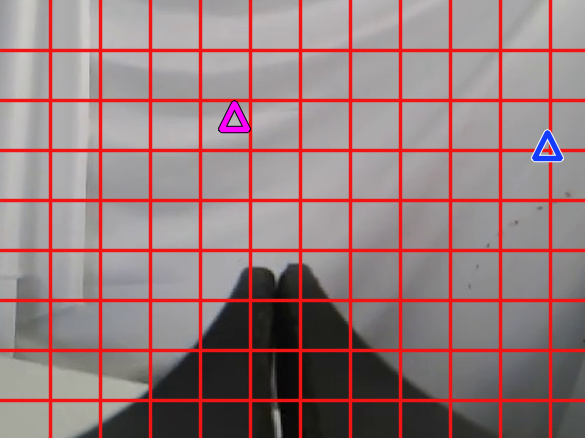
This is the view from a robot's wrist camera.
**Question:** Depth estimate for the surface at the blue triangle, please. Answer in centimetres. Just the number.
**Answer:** 89.8

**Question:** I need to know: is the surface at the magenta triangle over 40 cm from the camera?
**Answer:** yes

